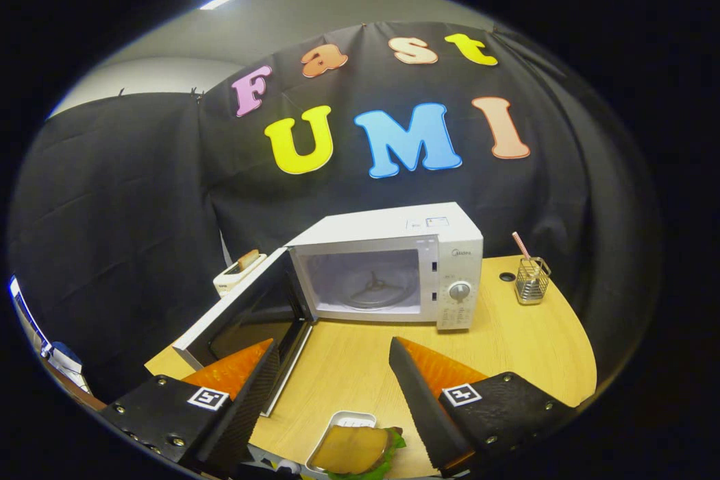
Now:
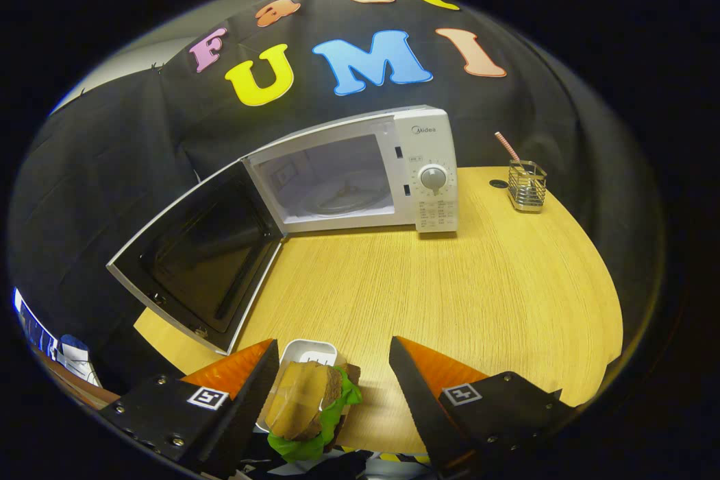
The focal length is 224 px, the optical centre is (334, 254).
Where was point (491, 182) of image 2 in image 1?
[501, 275]
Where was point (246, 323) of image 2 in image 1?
[280, 396]
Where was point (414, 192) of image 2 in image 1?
[441, 300]
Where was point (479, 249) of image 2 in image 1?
[485, 343]
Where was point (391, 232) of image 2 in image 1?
[413, 327]
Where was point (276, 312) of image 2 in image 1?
[312, 385]
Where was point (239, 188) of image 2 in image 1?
[284, 276]
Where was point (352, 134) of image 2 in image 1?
[397, 246]
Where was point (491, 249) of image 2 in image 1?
[495, 343]
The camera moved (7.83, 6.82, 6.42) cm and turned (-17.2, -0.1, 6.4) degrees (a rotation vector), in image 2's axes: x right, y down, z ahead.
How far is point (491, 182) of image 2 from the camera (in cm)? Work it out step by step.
Match in image 1: (501, 275)
Lens distortion: too large to triangulate
Depth by eye ≈ 44.9 cm
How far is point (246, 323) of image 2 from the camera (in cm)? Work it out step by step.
Match in image 1: (280, 396)
Lens distortion: too large to triangulate
Depth by eye ≈ 35.3 cm
